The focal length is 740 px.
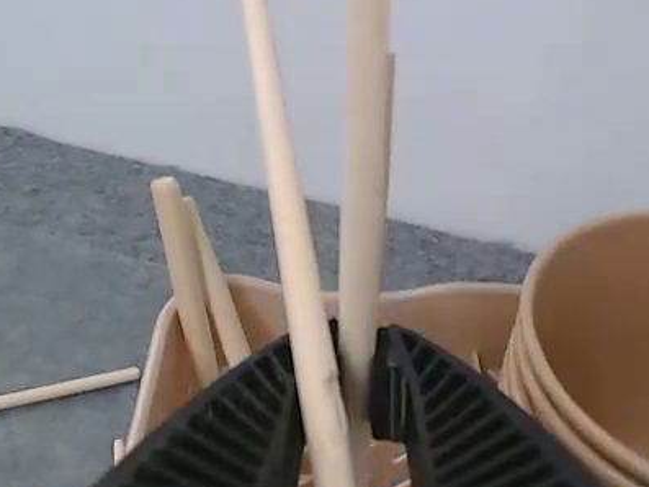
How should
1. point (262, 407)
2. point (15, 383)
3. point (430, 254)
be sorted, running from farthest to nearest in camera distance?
1. point (430, 254)
2. point (15, 383)
3. point (262, 407)

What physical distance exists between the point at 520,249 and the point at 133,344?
8.34 inches

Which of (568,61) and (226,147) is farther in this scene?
(226,147)

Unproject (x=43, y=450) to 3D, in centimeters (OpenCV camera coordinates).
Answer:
(-11.0, 8.1, 31.3)

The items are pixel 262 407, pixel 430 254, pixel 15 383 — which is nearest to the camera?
pixel 262 407

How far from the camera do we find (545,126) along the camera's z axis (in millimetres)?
379

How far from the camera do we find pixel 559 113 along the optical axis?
1.220 feet

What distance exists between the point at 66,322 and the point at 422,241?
0.184 metres

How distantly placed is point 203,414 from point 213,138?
35.1 cm

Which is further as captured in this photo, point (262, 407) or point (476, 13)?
point (476, 13)

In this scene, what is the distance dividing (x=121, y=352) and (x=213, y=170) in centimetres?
14.1

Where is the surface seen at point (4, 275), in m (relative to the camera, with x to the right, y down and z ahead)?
(-0.154, 0.015, 0.379)

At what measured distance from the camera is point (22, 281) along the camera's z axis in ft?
1.235

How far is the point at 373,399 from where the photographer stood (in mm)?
123

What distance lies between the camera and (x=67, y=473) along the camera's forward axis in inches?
12.05

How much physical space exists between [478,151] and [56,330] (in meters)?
0.228

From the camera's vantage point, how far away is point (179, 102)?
16.95 inches

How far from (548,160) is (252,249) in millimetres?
166

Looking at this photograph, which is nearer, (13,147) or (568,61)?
(568,61)

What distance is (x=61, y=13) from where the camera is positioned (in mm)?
415

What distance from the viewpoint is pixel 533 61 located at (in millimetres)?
359

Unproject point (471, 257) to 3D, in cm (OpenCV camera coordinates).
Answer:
(8.0, 0.8, 40.2)

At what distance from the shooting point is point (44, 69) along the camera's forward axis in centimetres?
44.0
